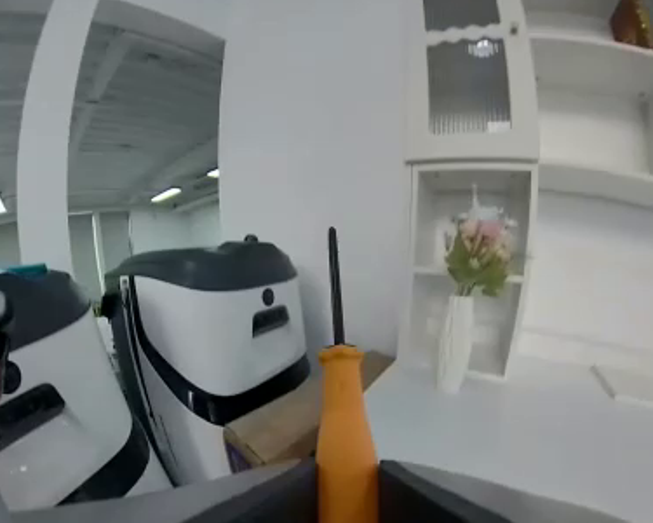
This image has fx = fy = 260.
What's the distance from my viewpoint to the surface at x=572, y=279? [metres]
0.596 m.
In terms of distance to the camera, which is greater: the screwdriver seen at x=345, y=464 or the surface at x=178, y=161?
The surface at x=178, y=161.
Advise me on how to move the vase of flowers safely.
Keep it upright and grip gently.
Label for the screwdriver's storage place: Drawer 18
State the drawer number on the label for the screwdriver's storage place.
Drawer 18
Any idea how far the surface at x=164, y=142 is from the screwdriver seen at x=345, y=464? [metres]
4.080 m.
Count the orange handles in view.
One
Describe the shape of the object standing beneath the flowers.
It is a tall, slender, upright vase.
